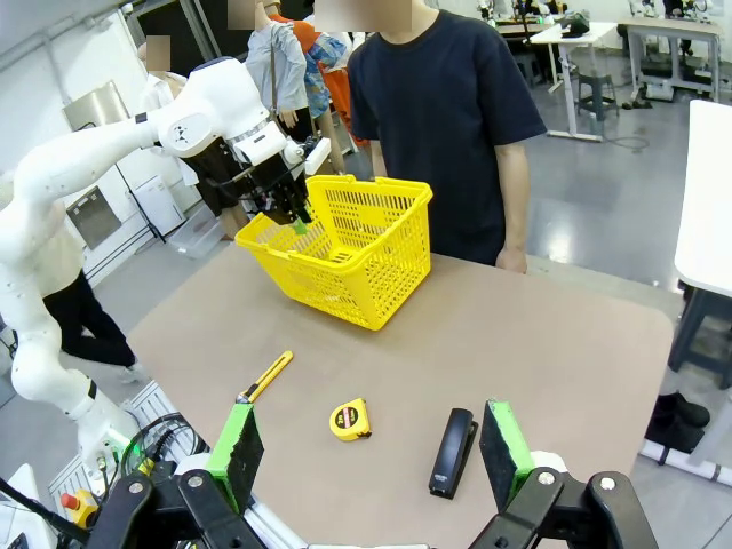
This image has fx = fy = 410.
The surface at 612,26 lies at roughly 273.0 centimetres from the camera.
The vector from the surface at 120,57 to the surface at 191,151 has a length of 400.4 centimetres.
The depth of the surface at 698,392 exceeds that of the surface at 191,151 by 59.3 centimetres.
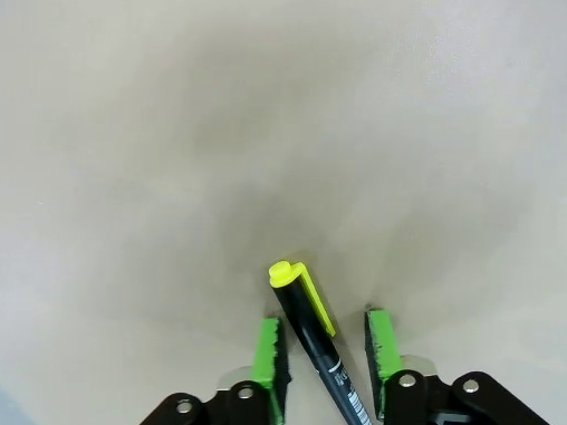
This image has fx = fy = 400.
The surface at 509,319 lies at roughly 14.9 centimetres from the camera.
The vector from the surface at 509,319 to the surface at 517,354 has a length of 2.3 centimetres.
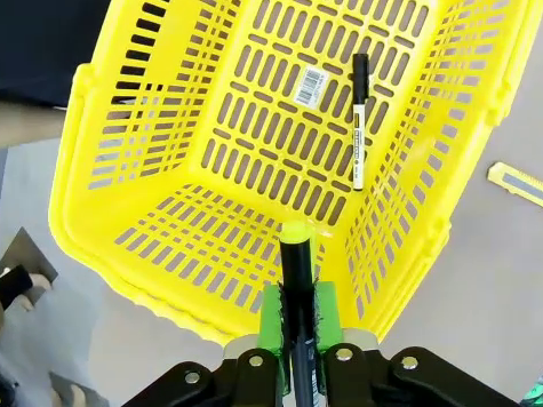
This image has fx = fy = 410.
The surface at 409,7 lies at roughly 36.5 centimetres from the camera.
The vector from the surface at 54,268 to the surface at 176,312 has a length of 164.9 centimetres.
